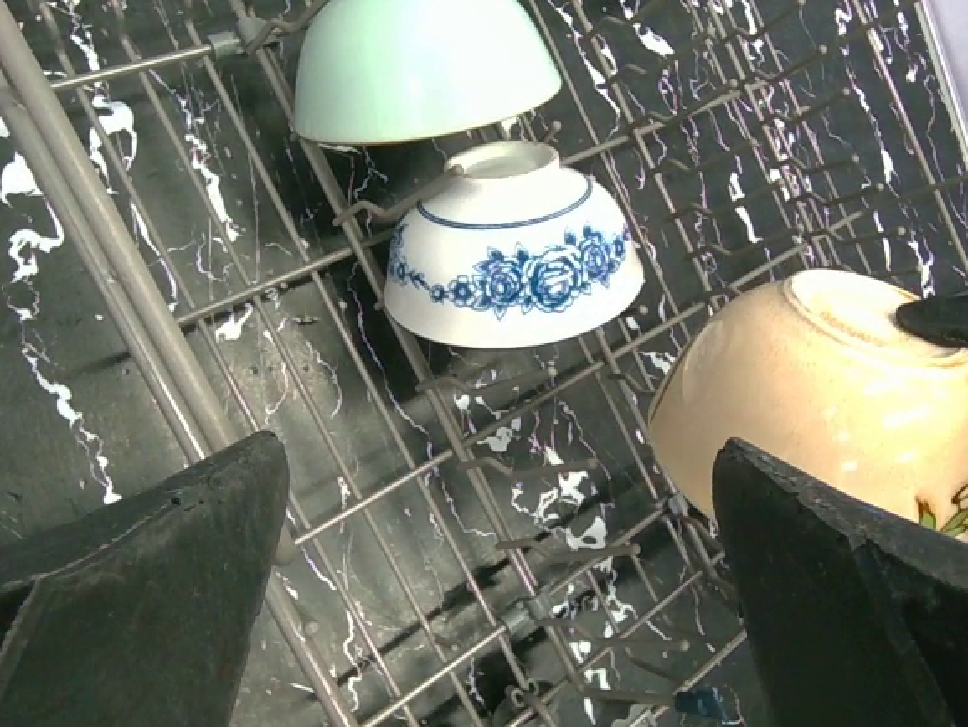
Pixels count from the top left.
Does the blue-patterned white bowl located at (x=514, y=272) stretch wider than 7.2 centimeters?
yep
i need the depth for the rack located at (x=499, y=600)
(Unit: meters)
0.393
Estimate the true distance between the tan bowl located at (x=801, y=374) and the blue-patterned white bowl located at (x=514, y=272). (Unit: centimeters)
11.2
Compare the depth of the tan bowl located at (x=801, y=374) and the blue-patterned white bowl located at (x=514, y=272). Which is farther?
blue-patterned white bowl
